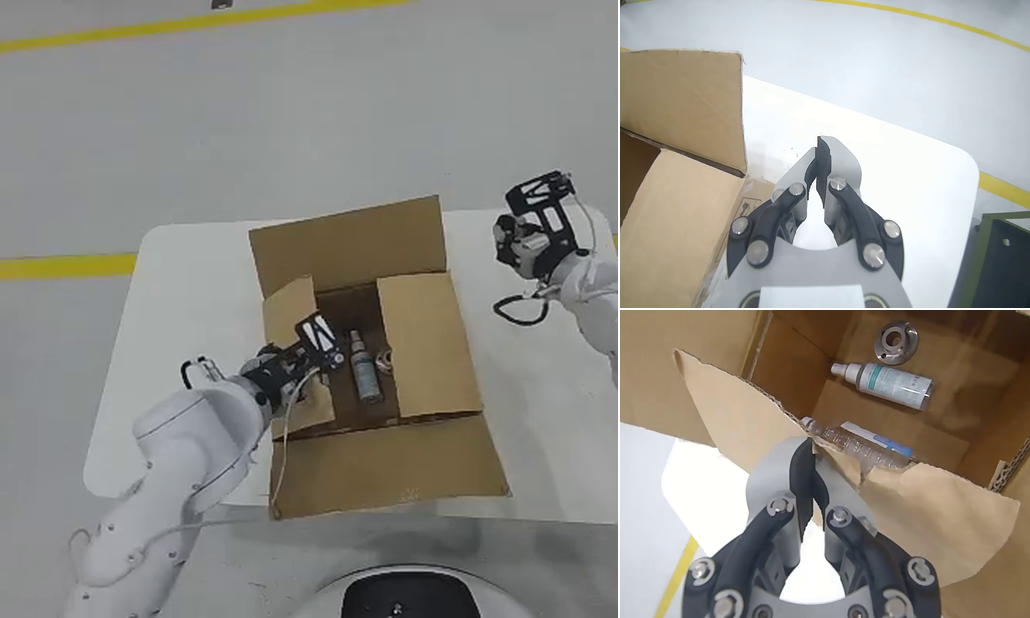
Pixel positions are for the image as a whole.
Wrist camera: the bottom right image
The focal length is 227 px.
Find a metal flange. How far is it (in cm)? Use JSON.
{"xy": [896, 341], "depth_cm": 29.3}
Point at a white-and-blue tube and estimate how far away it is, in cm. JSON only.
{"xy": [879, 439], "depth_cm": 27.7}
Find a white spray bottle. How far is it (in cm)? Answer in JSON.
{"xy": [885, 381], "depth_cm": 28.0}
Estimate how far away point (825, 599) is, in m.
0.39
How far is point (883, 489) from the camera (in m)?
0.12
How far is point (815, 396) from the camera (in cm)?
34.4
